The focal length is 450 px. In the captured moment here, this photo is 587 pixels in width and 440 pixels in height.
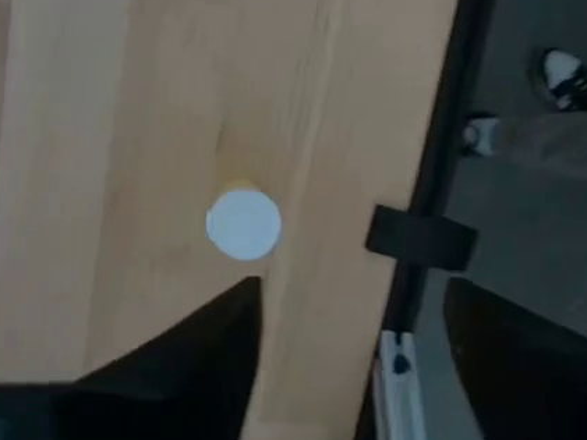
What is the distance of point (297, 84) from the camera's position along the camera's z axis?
22.1cm

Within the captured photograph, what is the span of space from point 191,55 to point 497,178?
3.502 ft

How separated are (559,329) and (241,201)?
114 millimetres

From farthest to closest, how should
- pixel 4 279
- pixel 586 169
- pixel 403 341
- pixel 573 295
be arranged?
pixel 573 295, pixel 586 169, pixel 403 341, pixel 4 279

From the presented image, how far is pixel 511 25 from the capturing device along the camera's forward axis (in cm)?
108.6

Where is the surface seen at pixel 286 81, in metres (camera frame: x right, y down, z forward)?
(-0.003, -0.067, 0.220)

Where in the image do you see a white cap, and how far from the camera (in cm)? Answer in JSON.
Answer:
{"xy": [243, 226], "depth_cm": 16.7}

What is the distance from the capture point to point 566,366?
0.062 metres

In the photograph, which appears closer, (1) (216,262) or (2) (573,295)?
(1) (216,262)

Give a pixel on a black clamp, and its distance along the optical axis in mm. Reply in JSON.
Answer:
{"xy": [421, 237], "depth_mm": 235}

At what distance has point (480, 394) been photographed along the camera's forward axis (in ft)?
0.286

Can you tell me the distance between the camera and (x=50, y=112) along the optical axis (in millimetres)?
207

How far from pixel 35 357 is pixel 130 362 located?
0.640ft

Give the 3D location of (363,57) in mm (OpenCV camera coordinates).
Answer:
(35, -81, 223)

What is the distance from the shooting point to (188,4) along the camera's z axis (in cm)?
20.7

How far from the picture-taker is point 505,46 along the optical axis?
1094 mm

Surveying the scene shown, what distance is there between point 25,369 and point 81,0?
175 mm

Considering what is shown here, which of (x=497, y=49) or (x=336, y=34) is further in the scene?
(x=497, y=49)

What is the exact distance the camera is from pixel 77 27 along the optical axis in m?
0.202
